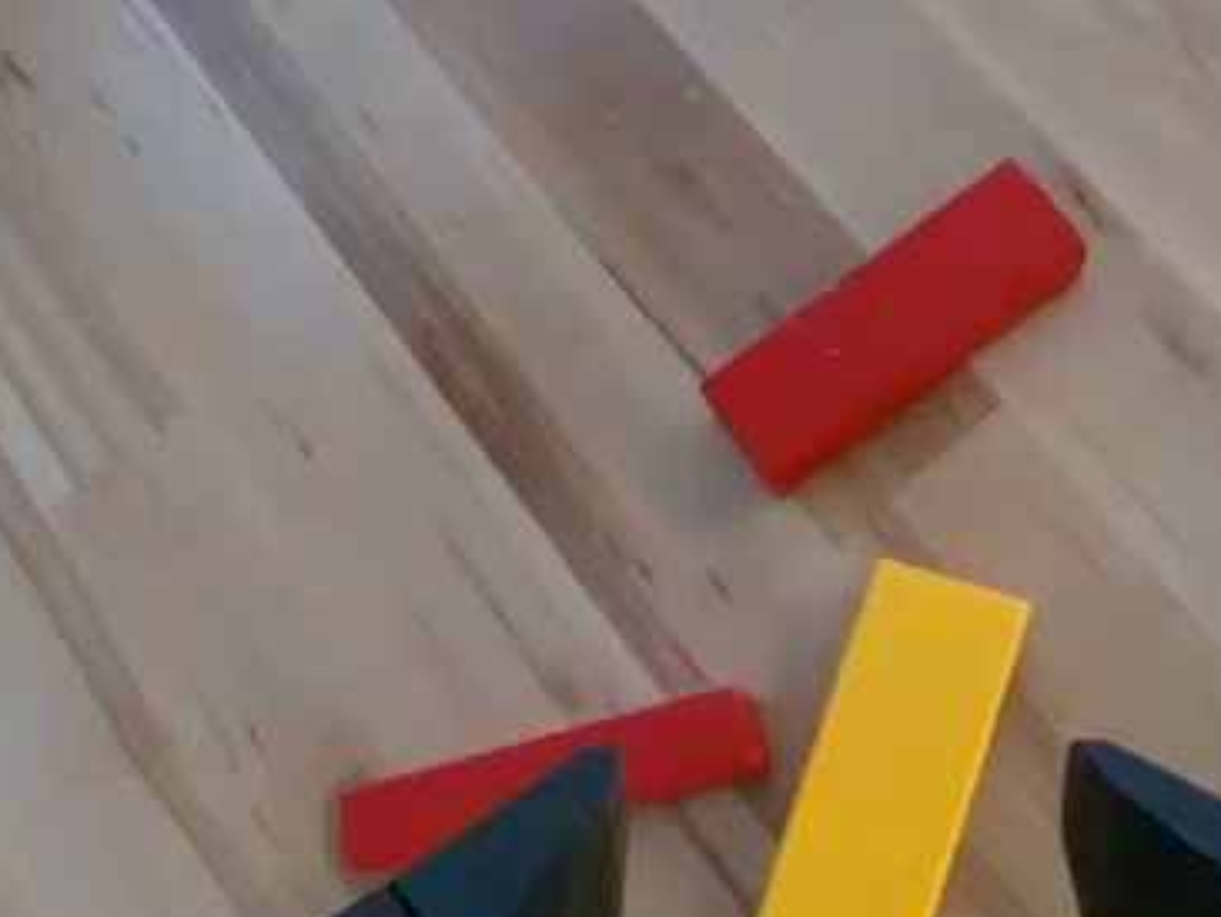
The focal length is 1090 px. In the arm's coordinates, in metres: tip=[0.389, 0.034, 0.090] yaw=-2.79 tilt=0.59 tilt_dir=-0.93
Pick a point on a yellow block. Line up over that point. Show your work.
Yellow block: pixel (938, 634)
Spot straight below the gripper: (905, 804)
Gap right in the picture: about 0.007 m
Gap up in the picture: about 0.030 m
Picture right, in the arm's axes = (cos(yaw), sin(yaw)) = (cos(-2.79), sin(-2.79)) = (-0.939, -0.344)
Picture up, in the arm's axes = (-sin(yaw), cos(yaw)) = (0.344, -0.939)
Move = gap right * picture right + gap up * picture up = 0.007 * (-0.939, -0.344) + 0.030 * (0.344, -0.939) = (0.004, -0.031) m
Goal = tip + move = (0.389, 0.034) + (0.004, -0.031) = (0.393, 0.003) m
Length of the move = sqrt(0.004^2 + (-0.031)^2) = 0.031 m
Already lined up (within 0.02 m)? 0.031 >= 0.02, so no
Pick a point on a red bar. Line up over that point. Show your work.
Red bar: pixel (824, 379)
Spot straight below the gripper: (905, 804)
Gap right in the picture: about -0.013 m
Gap up in the picture: about 0.080 m
Picture right, in the arm's axes = (cos(yaw), sin(yaw)) = (cos(-2.79), sin(-2.79)) = (-0.939, -0.344)
Picture up, in the arm's axes = (-sin(yaw), cos(yaw)) = (0.344, -0.939)
Move = gap right * picture right + gap up * picture up = -0.013 * (-0.939, -0.344) + 0.080 * (0.344, -0.939) = (0.040, -0.071) m
Goal = tip + move = (0.389, 0.034) + (0.040, -0.071) = (0.429, -0.037) m
Length of the move = sqrt(0.040^2 + (-0.071)^2) = 0.081 m
Already lined up (within 0.02 m)? 0.081 >= 0.02, so no
